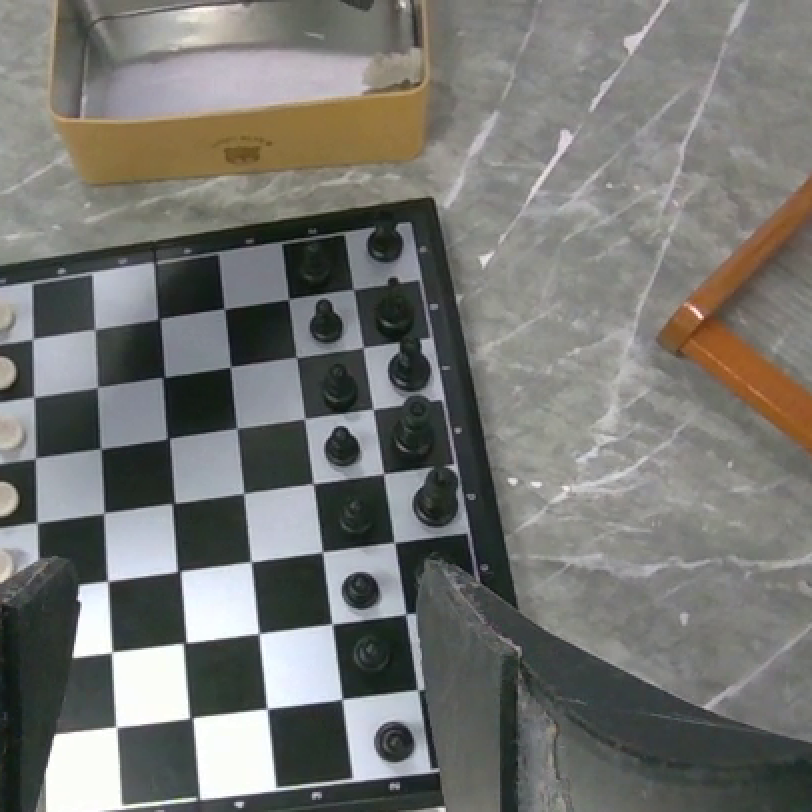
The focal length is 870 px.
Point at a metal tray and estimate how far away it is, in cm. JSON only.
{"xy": [159, 59], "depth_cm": 49.2}
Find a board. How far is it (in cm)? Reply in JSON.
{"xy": [171, 471], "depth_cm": 39.9}
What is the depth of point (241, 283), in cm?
42.6
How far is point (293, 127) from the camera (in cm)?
43.0
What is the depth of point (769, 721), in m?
0.356
